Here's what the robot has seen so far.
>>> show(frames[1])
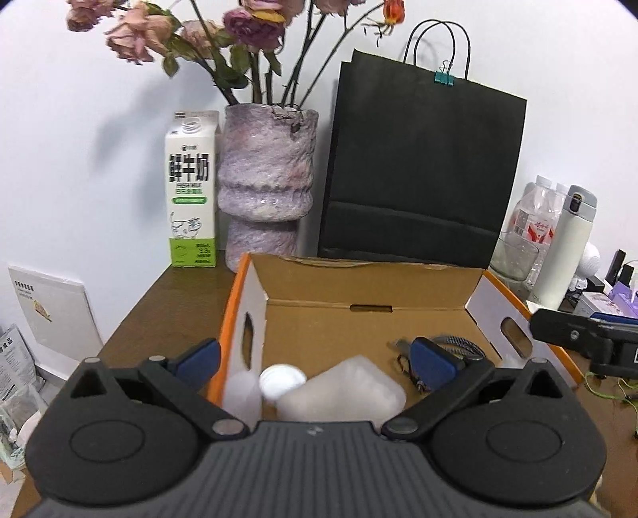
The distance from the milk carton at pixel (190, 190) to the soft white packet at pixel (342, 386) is 324mm.
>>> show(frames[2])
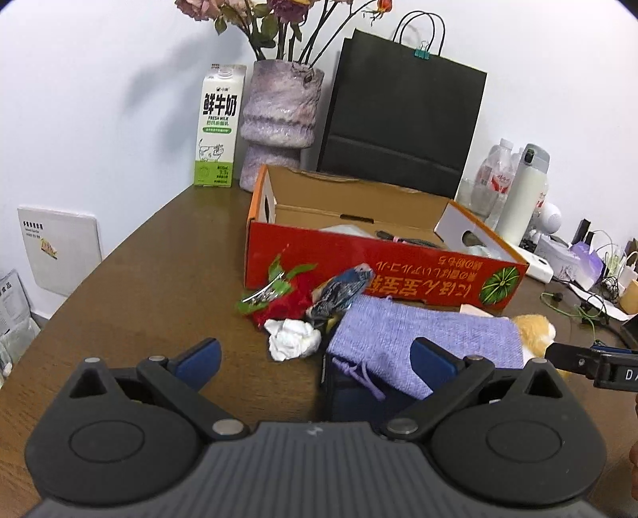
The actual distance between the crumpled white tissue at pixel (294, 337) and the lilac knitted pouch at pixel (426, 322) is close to 98mm.
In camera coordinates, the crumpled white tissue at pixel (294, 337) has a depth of 210mm.
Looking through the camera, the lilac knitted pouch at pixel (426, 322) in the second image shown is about 210mm away.
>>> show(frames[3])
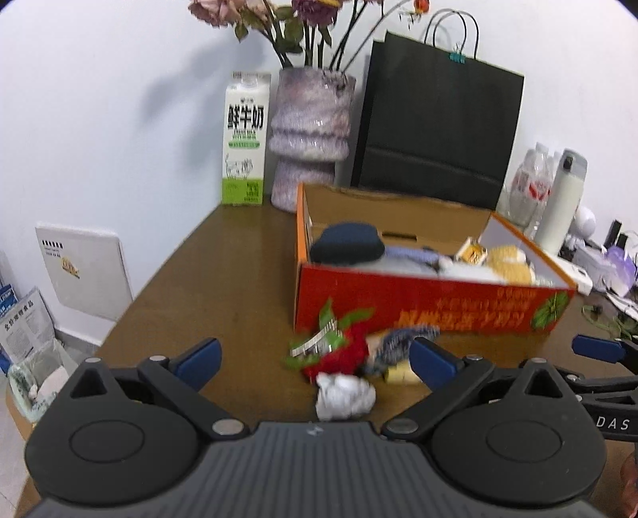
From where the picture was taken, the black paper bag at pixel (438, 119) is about 405mm away.
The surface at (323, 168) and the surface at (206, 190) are 285mm apart.
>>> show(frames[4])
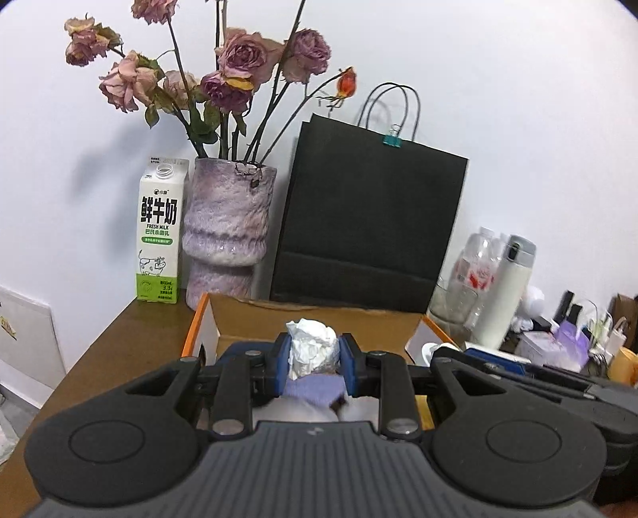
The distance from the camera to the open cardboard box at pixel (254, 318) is 396mm.
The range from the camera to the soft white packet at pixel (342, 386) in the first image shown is 212mm.
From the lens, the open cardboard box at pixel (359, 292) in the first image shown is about 378mm away.
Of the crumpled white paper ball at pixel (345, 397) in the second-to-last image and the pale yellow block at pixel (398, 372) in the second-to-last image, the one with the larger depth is the pale yellow block.
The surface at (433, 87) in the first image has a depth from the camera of 314mm.
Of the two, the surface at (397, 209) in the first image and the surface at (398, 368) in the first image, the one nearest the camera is the surface at (398, 368) in the first image.
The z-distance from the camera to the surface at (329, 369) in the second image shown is 182mm.
